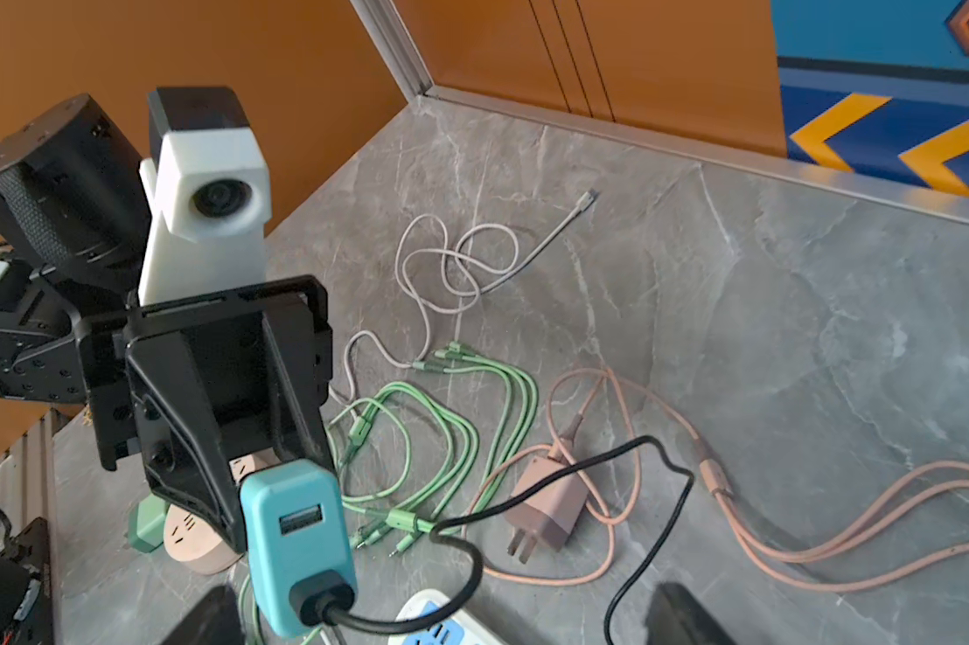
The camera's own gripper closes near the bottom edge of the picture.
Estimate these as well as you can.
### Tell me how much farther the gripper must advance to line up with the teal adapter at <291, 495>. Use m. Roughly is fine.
About 0.06 meters along the axis.

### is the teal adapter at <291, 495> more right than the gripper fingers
nope

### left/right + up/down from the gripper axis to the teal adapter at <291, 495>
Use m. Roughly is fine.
Go 0.05 meters left and 0.04 meters down.

